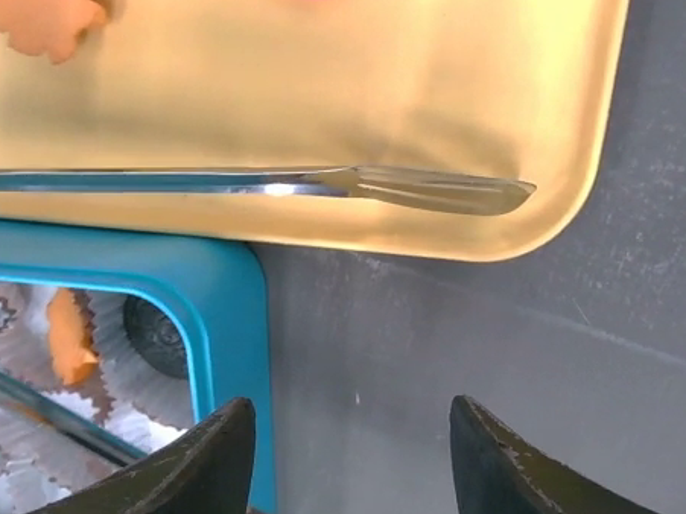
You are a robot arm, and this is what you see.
### If the yellow tray at x=469, y=66 gets towed away from the middle of the image, which side goes last, right or left?
left

### Assuming x increases rightward, does the yellow tray at x=469, y=66 have a larger x-coordinate than the image's centre pixel?
yes

